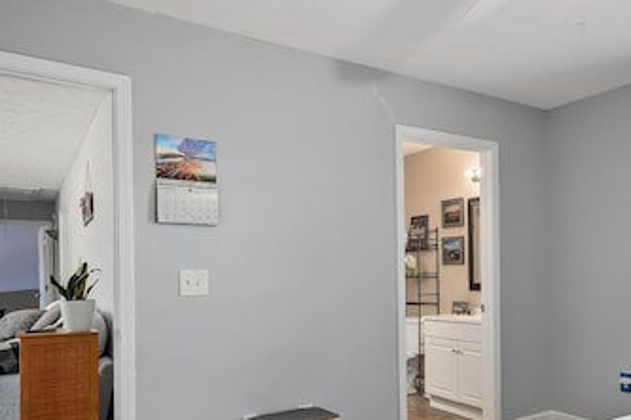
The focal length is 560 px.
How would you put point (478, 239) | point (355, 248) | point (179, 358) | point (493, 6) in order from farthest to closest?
point (478, 239) → point (355, 248) → point (179, 358) → point (493, 6)

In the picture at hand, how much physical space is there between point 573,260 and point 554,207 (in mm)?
444

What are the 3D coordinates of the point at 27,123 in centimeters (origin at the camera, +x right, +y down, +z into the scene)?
(-208, -60, 480)

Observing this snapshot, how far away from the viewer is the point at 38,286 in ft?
26.9

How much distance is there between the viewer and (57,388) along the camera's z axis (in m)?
3.11

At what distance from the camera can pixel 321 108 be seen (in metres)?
3.27

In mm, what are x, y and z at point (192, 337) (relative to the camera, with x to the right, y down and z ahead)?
(-574, 625, 2811)

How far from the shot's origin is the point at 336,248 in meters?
3.22

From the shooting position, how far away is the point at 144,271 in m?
2.76

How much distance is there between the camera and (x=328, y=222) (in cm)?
321

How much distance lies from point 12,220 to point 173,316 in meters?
6.40

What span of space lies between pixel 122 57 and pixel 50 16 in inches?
11.5

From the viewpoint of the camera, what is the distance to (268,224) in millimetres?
3056

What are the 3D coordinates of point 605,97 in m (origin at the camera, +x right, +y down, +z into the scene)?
(1.99, -0.78, 3.70)

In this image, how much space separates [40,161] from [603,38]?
5.23m

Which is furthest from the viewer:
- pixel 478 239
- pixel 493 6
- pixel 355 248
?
pixel 478 239

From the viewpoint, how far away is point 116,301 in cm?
271

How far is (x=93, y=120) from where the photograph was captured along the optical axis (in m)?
4.63

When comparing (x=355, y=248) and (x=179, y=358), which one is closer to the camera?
(x=179, y=358)

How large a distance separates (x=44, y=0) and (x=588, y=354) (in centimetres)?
364

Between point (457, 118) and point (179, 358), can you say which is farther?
point (457, 118)

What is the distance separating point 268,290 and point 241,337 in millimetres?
278

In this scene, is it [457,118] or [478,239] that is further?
[478,239]
